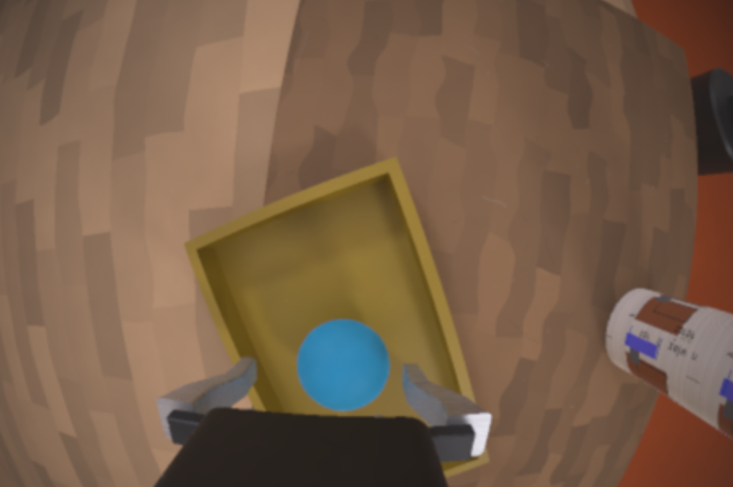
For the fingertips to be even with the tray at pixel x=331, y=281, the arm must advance 1.6 inches.
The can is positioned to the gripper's right.
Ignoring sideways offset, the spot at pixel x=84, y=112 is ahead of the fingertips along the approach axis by 2.0 inches.
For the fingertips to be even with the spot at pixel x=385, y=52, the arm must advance 1.8 inches.
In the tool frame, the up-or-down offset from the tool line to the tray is 1.2 inches up.
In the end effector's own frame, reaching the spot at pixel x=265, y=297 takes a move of 1.4 inches to the left, 0.9 inches up and 1.6 inches forward.
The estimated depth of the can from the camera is 3.5 inches.
